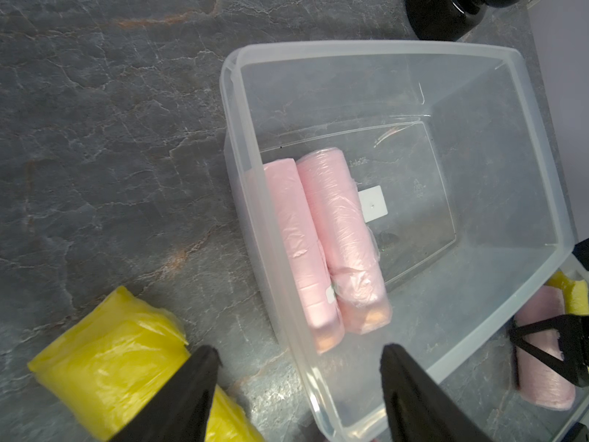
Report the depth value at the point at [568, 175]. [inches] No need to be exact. 19
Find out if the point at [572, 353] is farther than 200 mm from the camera Yep.
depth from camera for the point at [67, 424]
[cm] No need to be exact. 15
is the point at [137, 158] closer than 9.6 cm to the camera Nope.
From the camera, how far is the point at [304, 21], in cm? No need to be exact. 25
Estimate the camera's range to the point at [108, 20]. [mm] 177
